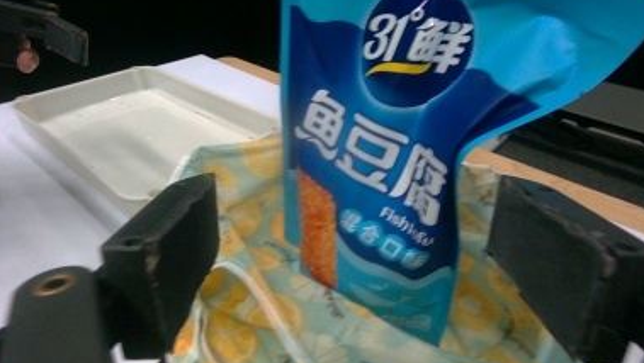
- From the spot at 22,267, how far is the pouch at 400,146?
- around 33.1 centimeters
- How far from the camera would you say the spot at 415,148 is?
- around 20.1 centimeters
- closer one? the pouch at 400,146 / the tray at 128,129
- the pouch
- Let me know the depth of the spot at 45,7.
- around 28.6 centimeters
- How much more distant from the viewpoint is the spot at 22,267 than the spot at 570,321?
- around 24.0 centimeters
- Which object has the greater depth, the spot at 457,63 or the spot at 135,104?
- the spot at 135,104
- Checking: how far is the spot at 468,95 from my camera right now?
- around 17.5 centimeters
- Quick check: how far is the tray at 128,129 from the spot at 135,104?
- around 8.2 centimeters
